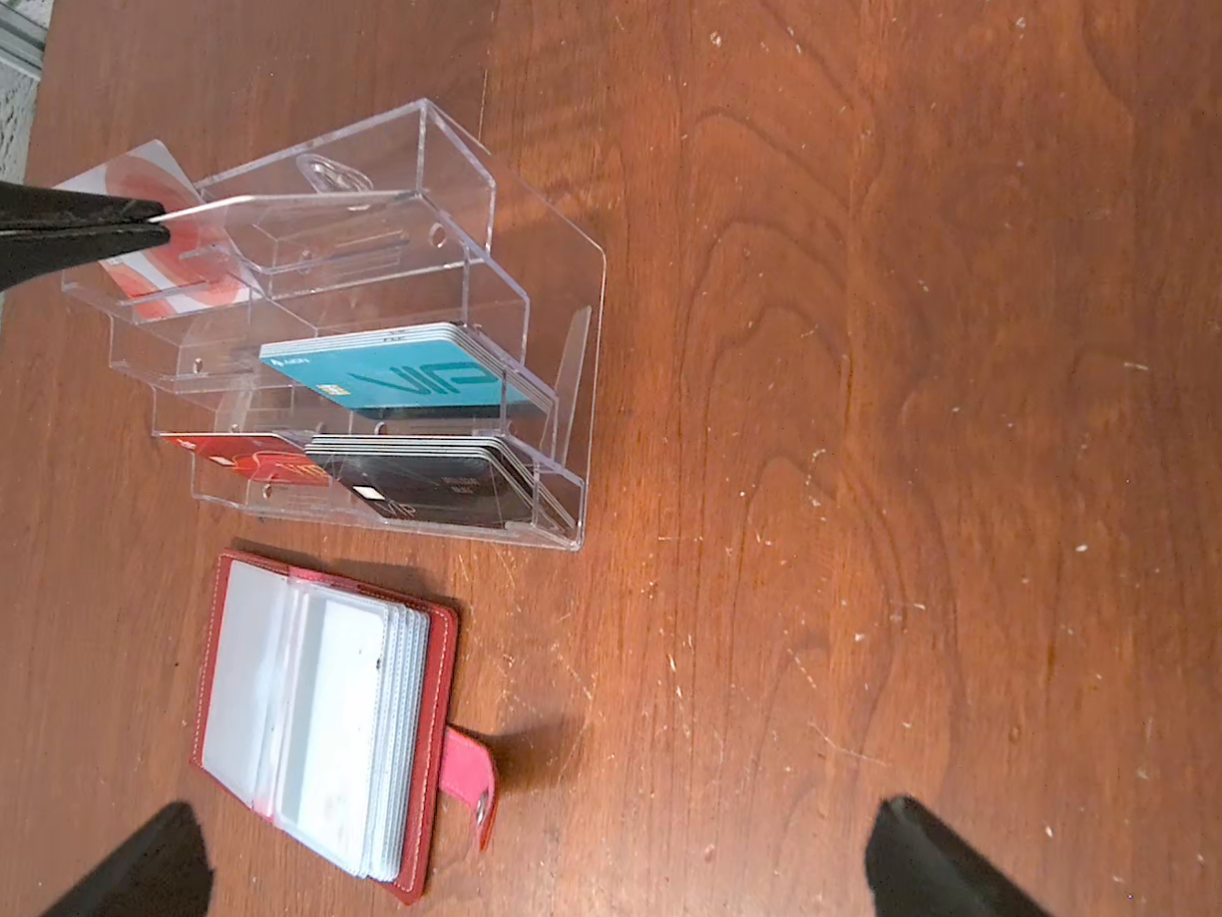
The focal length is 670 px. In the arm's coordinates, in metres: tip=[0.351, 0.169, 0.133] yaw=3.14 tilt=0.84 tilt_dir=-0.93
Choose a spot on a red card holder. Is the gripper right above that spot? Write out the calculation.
Red card holder: at (438, 699)
Spot straight below the gripper: (766, 698)
Error right in the picture ≈ -0.124 m
Error up in the picture ≈ -0.009 m
Picture right, in the arm's axes = (cos(yaw), sin(yaw)) = (cos(3.14), sin(3.14)) = (-1.000, 0.002)
Picture up, in the arm's axes = (-sin(yaw), cos(yaw)) = (-0.002, -1.000)
Move = error right · picture right + error up · picture up = -0.124 · (-1.000, 0.002) + (-0.009) · (-0.002, -1.000) = (0.124, 0.009) m
New position = tip + move = (0.351, 0.169) + (0.124, 0.009) = (0.475, 0.178) m
Length of the move = √(0.124² + 0.009²) = 0.124 m
Lined up (within 0.02 m)? 0.124 ≥ 0.02, so no
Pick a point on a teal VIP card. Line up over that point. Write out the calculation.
Teal VIP card: at (393, 377)
Spot straight below the gripper: (766, 698)
Error right in the picture ≈ -0.097 m
Error up in the picture ≈ 0.094 m
Picture right, in the arm's axes = (cos(yaw), sin(yaw)) = (cos(3.14), sin(3.14)) = (-1.000, 0.002)
Picture up, in the arm's axes = (-sin(yaw), cos(yaw)) = (-0.002, -1.000)
Move = error right · picture right + error up · picture up = -0.097 · (-1.000, 0.002) + 0.094 · (-0.002, -1.000) = (0.097, -0.094) m
New position = tip + move = (0.351, 0.169) + (0.097, -0.094) = (0.448, 0.075) m
Length of the move = √(0.097² + (-0.094)²) = 0.135 m
Lined up before moving (within 0.02 m)? 0.135 ≥ 0.02, so no
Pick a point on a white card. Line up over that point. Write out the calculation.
White card: at (331, 699)
Spot straight below the gripper: (766, 698)
Error right in the picture ≈ -0.170 m
Error up in the picture ≈ -0.011 m
Picture right, in the arm's axes = (cos(yaw), sin(yaw)) = (cos(3.14), sin(3.14)) = (-1.000, 0.002)
Picture up, in the arm's axes = (-sin(yaw), cos(yaw)) = (-0.002, -1.000)
Move = error right · picture right + error up · picture up = -0.170 · (-1.000, 0.002) + (-0.011) · (-0.002, -1.000) = (0.170, 0.011) m
New position = tip + move = (0.351, 0.169) + (0.170, 0.011) = (0.521, 0.180) m
Length of the move = √(0.170² + 0.011²) = 0.170 m
Lined up before moving (within 0.02 m)? 0.170 ≥ 0.02, so no
